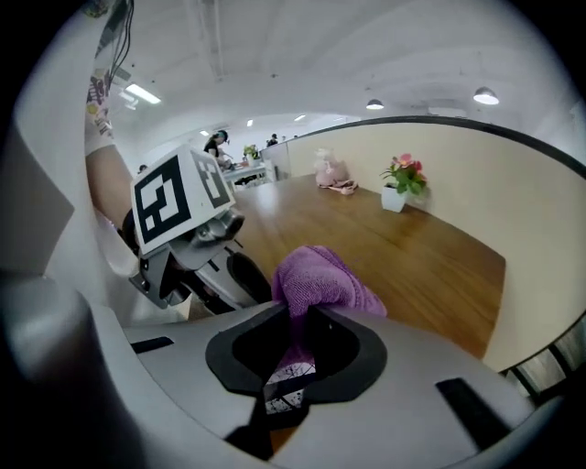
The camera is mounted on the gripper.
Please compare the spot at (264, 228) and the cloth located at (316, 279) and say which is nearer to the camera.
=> Pretty sure it's the cloth located at (316, 279).
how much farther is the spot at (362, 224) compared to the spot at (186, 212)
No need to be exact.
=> Roughly 243 mm.
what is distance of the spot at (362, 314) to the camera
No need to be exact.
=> Depth: 78 mm.
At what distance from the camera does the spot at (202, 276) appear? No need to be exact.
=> Around 85 mm.
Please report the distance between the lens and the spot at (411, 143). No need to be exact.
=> The depth is 293 mm.
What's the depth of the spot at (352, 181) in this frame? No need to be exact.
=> It's roughly 576 mm from the lens.
